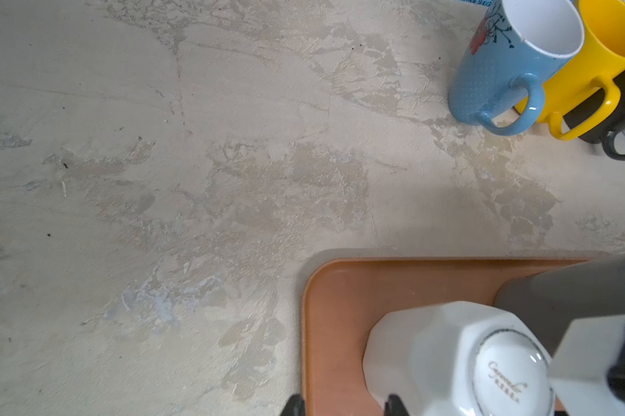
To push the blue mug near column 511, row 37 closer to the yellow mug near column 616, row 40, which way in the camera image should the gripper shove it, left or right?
right
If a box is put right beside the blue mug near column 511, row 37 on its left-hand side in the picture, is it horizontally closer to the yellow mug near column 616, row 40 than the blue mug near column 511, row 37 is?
no
